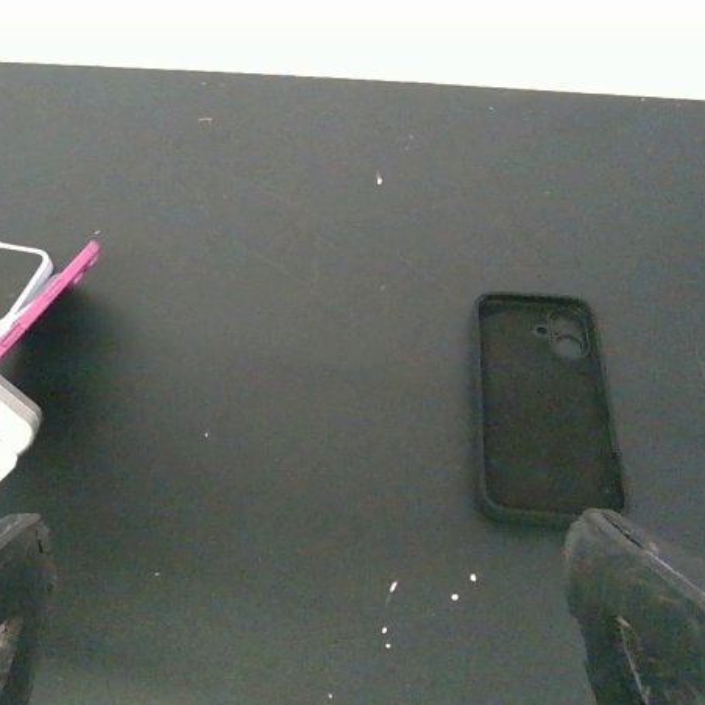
Tell me if the empty black phone case at pixel (546,404) would slide into a 3 centimeters opening without touching the sides.
=> no
Need depth of the empty black phone case at pixel (546,404) from the camera. Answer in centimeters. No need to be exact. Digits only.
=> 36
